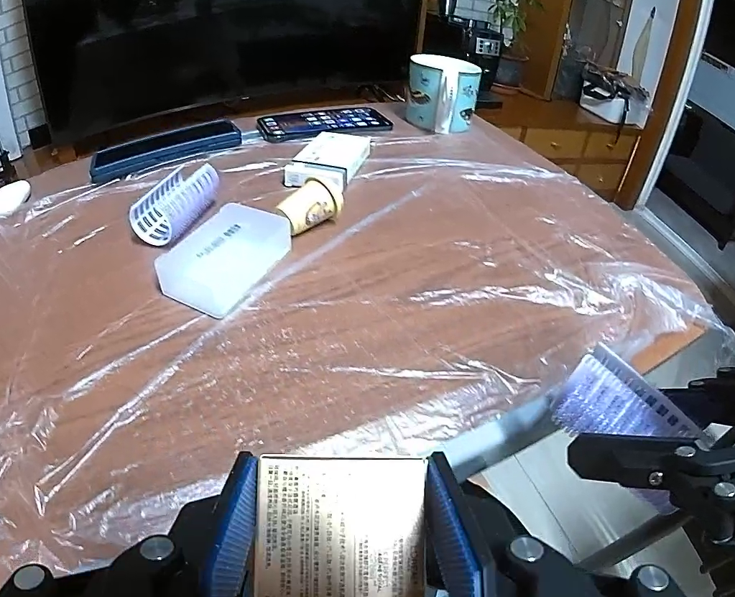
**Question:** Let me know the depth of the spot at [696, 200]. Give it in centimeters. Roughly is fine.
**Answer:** ~229cm

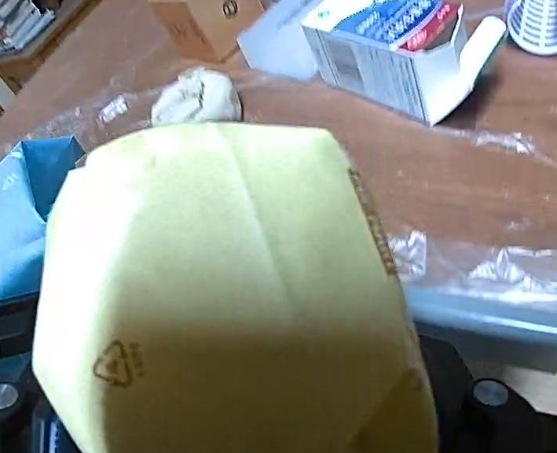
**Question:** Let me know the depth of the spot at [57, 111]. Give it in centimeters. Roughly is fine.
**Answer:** ~38cm

